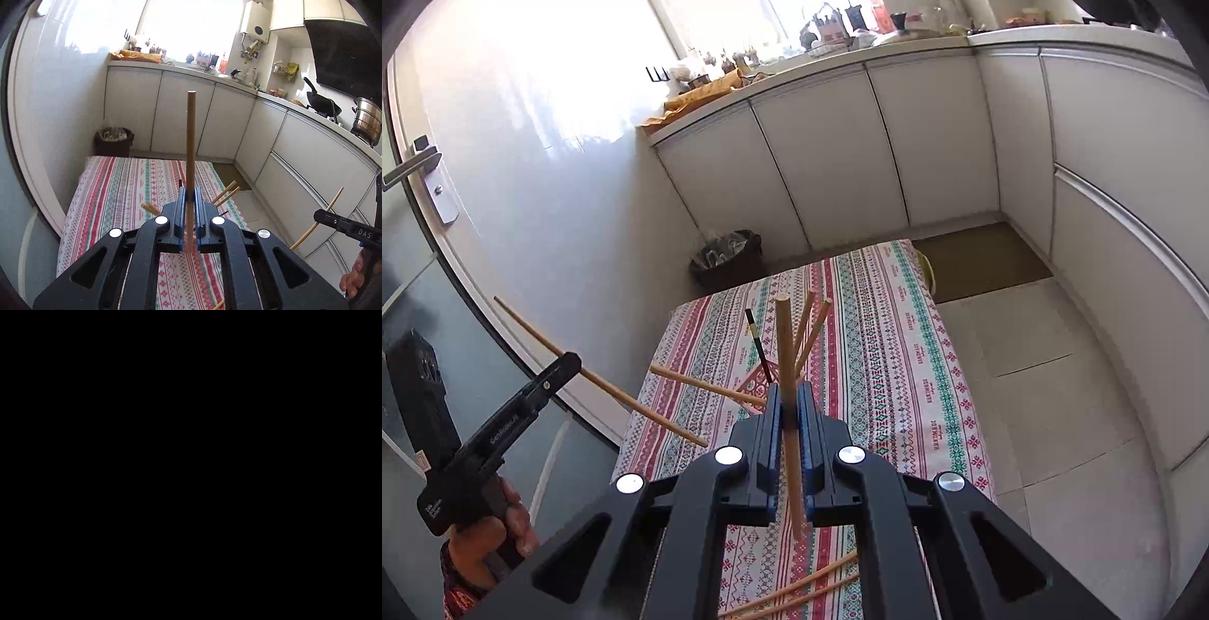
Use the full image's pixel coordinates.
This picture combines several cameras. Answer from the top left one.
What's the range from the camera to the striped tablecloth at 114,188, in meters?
0.460
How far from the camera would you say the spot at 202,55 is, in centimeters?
129.7
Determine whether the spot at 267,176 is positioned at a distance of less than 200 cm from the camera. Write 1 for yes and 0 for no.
1
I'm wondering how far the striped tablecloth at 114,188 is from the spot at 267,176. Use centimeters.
96.6
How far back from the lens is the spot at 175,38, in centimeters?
124.5
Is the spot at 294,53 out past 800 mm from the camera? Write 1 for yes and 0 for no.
1
